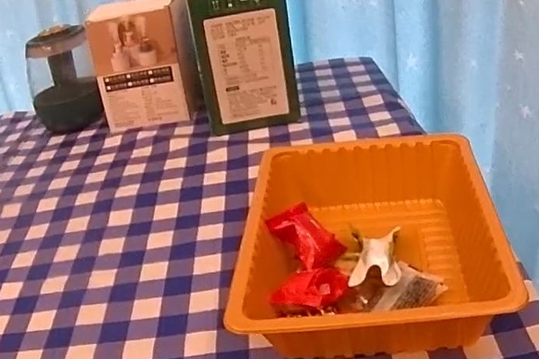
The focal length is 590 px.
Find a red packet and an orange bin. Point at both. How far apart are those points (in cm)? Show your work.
Red packet: pixel (314, 244), depth ≈ 52.5 cm
Orange bin: pixel (418, 184), depth ≈ 62.6 cm
Gap in the image plane ≈ 12.8 cm
Depth gap = 62.6 − 52.5 = 10.1 cm
Total distance = √(gap in the image plane² + depth gap²) = √(12.8² + 10.1²) = 16.3 cm
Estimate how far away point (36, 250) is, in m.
0.629
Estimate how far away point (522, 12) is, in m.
0.963
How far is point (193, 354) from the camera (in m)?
0.484
